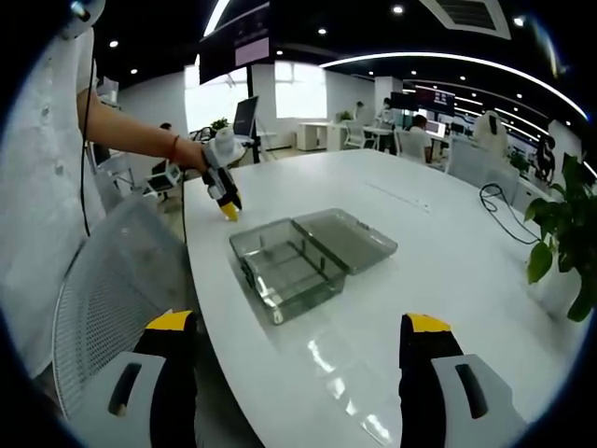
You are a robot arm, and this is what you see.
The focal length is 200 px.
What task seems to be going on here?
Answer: Someone seems to be using hand-held grippers to handle things on a white table, perhaps working with the open clear container.
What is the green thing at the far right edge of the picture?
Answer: It is a leafy potted plant.
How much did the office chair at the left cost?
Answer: The photo doesn't show what the chair cost, so I can't tell.
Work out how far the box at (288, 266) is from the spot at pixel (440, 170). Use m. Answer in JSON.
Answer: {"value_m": 2.24}
